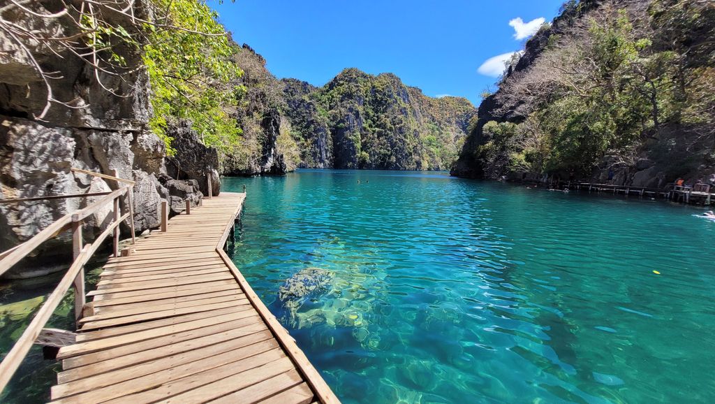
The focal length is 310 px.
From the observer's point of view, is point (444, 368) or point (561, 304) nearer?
point (444, 368)

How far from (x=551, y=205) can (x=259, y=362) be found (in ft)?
73.3

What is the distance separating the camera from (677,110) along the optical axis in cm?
2261

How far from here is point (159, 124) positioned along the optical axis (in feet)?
34.7

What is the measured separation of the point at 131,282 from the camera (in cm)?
496

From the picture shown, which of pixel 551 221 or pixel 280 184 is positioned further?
pixel 280 184

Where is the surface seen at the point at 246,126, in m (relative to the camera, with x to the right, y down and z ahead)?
(-16.30, -11.06, 45.00)

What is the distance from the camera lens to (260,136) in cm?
5116

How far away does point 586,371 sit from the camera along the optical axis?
13.3ft

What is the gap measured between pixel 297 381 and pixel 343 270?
4.68 m

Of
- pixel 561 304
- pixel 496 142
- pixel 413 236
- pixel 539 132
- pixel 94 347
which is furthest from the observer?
pixel 496 142

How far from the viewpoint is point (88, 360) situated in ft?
10.2

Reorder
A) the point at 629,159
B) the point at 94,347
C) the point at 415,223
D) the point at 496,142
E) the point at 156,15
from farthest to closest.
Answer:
the point at 496,142, the point at 629,159, the point at 415,223, the point at 156,15, the point at 94,347

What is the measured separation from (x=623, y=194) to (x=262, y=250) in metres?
34.1

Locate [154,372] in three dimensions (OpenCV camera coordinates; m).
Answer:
(-1.98, 1.67, 2.99)

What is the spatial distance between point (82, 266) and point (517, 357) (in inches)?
229

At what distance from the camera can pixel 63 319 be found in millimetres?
5051

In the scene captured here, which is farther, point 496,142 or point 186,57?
point 496,142

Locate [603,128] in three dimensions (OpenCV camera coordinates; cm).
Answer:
(2369, -709, 2941)

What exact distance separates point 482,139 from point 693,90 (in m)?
38.4

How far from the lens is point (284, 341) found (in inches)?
136

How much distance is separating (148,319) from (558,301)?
22.9 ft

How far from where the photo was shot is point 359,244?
10.1 metres
